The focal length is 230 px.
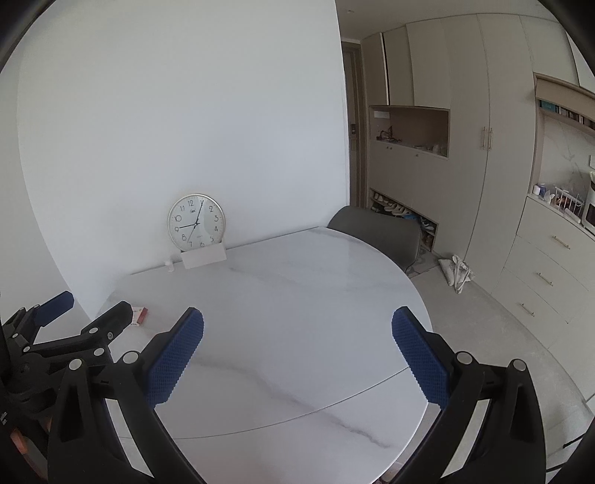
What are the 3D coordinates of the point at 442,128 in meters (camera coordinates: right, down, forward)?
(1.401, -1.128, 1.677)

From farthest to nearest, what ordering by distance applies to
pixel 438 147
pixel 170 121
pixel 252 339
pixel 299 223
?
pixel 438 147
pixel 299 223
pixel 170 121
pixel 252 339

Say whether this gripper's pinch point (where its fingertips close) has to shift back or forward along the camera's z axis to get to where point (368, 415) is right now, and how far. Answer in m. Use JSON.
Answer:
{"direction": "forward", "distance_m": 0.256}

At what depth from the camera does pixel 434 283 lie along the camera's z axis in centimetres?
170.9

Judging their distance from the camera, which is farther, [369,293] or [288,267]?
[288,267]

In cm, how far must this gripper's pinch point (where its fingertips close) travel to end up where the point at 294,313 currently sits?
57.9

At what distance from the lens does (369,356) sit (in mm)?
524

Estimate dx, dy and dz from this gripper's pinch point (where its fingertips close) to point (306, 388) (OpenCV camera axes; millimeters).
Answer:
(20, 303, 338)

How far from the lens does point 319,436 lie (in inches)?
14.17

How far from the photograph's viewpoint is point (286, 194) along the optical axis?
1.027 metres

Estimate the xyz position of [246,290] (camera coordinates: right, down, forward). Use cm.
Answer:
(-17.8, 15.8, 78.7)

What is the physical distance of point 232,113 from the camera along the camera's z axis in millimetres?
772

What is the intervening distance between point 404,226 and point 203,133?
92.8cm

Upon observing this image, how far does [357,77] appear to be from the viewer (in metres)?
2.217

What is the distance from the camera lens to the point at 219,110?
747 mm

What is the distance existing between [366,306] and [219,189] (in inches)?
28.47

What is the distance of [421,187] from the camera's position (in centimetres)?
199.0

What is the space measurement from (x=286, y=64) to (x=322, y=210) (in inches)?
28.24

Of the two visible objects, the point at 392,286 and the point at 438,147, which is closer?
the point at 392,286

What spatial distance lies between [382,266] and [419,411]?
0.560 metres

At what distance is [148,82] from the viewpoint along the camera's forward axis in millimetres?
574

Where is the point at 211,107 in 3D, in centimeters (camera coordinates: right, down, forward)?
(-33.2, -53.4, 73.1)

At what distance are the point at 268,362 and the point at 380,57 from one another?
2.784 metres

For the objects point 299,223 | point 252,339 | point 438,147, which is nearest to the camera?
point 252,339

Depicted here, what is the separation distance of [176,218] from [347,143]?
85.3cm

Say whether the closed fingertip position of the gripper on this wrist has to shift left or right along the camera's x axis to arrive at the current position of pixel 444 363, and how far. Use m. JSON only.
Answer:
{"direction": "right", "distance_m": 0.055}

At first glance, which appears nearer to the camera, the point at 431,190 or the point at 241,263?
the point at 241,263
